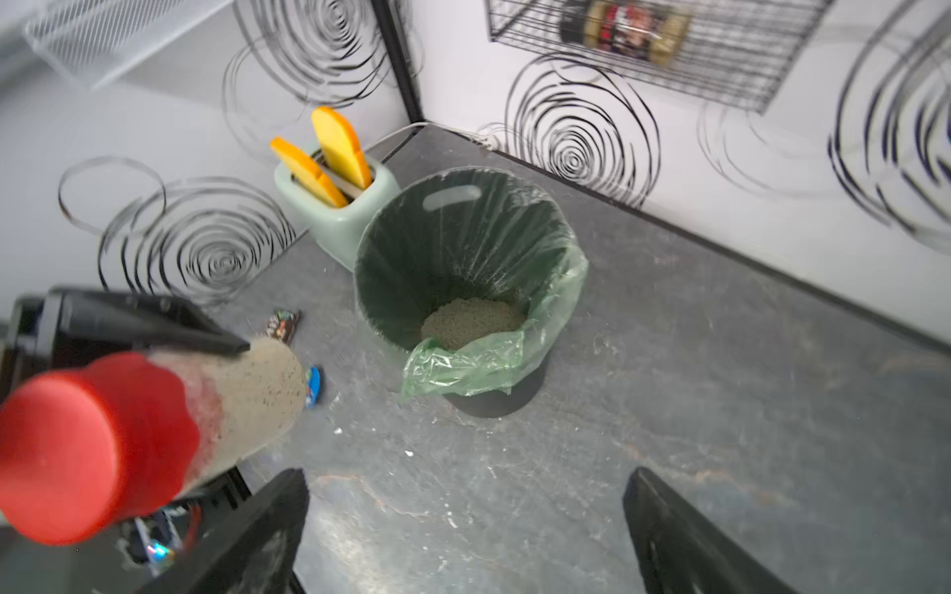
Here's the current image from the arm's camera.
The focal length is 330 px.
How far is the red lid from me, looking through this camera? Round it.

It's 12 centimeters away.

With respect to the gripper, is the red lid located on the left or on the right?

Left, as far as I can tell.

